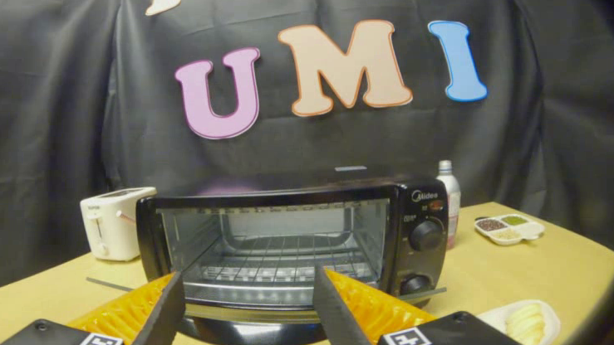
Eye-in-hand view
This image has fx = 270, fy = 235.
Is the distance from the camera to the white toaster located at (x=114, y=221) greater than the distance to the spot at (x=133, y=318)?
yes
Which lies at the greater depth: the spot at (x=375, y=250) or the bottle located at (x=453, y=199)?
the bottle located at (x=453, y=199)
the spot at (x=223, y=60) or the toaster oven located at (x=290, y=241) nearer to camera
the toaster oven located at (x=290, y=241)
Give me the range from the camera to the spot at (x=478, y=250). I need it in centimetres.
44.1 cm
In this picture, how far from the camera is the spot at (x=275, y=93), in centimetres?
74.1 cm
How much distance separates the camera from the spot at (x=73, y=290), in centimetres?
32.8 cm
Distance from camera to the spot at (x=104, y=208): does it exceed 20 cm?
yes
